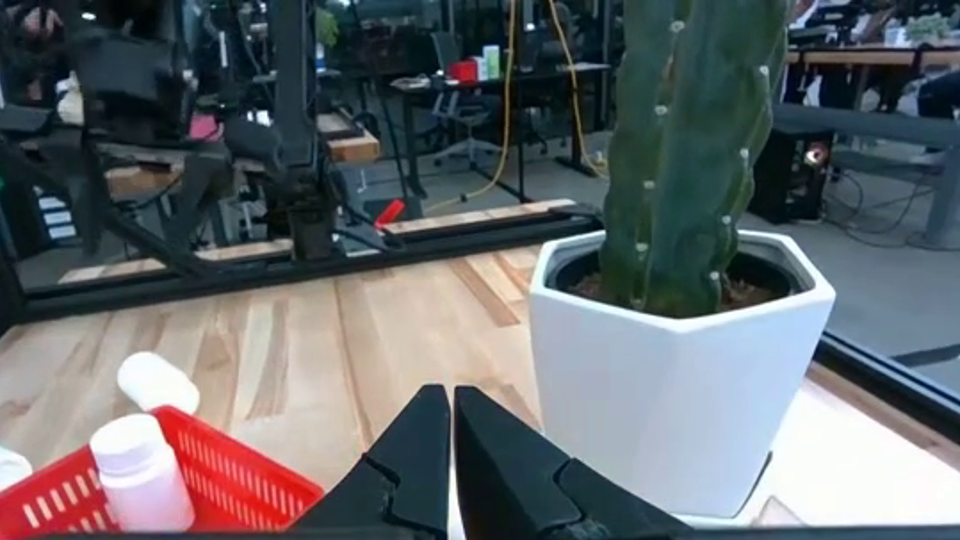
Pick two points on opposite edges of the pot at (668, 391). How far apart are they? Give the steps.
Physical span ≈ 12.4 cm
Edges: (530, 289), (789, 400)
Apparent span = √((789 − 530)² + (400 − 289)²) = 282 px
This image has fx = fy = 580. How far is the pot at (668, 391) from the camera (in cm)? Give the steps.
Depth = focal length × physical span ÷ apparent span = 580 × 12.4 ÷ 282 = 25.5 cm
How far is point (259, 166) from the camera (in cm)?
44.3
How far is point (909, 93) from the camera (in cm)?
291.0
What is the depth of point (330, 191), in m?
0.669
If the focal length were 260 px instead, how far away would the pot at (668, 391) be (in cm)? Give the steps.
Depth = focal length × physical span ÷ apparent span = 260 × 12.4 ÷ 282 = 11.4 cm
